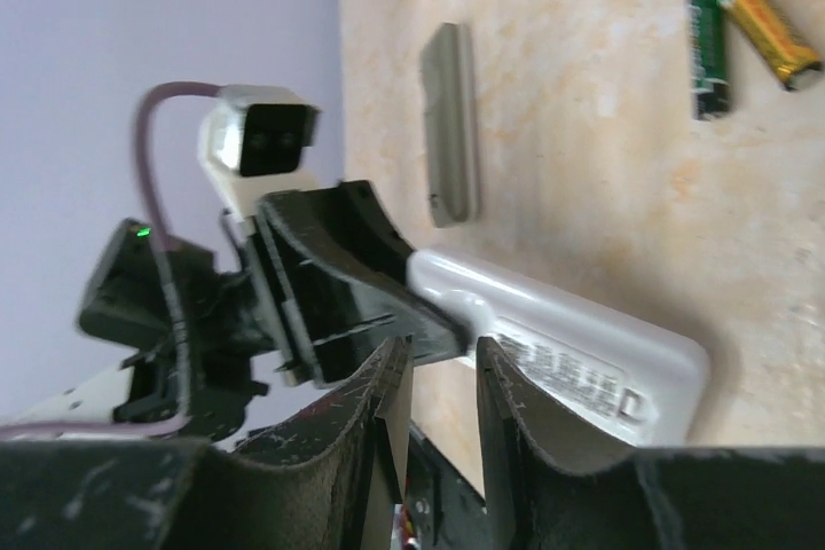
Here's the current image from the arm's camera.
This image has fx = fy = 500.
**Question:** Determine the left-right offset of the green-black battery at (708, 56) from the fingertips. In inches, please.
**Answer:** Right 3.4 inches.

**Question:** Say whether the arm needs to shift left or right to align with the orange battery at (792, 57).
**Answer:** Right.

**Question:** Along the gripper's pointing direction, how far is the fingertip plane from the orange battery at (792, 57)? In inches, please.
**Answer:** 2.0 inches.

**Question:** What is the projected distance from the fingertips to the green-black battery at (708, 56) along the approach direction? In inches, please.
**Answer:** 2.9 inches.

